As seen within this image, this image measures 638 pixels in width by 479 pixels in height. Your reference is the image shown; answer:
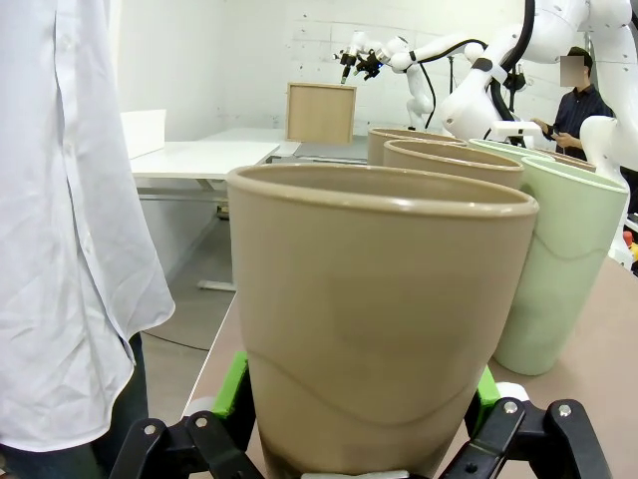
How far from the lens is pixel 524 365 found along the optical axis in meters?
0.237

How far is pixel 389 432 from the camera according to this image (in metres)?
0.076

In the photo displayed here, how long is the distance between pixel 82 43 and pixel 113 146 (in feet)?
0.382

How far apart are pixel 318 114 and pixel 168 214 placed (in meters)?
1.080

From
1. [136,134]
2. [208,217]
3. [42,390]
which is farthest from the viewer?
[208,217]

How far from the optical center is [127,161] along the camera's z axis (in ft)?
1.182

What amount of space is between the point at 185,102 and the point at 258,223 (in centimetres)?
258.4

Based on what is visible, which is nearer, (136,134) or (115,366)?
(115,366)

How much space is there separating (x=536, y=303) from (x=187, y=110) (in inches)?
101.80

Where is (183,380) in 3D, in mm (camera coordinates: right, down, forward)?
(-558, 557, 1350)

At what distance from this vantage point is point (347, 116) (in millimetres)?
2103

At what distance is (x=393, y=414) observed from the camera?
0.239 ft

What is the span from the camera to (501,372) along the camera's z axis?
24.6 centimetres

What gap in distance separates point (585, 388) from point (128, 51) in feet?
6.621

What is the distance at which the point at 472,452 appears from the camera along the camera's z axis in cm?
7.0

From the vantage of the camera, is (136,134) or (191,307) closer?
(136,134)

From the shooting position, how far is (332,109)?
208.2 cm

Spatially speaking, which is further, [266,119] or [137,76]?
[266,119]

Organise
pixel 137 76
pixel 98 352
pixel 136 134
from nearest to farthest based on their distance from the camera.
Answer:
pixel 98 352 < pixel 136 134 < pixel 137 76

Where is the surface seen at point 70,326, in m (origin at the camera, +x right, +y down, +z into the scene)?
(-0.220, 0.072, 0.261)

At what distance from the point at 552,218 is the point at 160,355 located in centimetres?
161.2

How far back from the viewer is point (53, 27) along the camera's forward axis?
8.14 inches

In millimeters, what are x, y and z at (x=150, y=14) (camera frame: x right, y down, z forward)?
(-938, -1278, 1559)
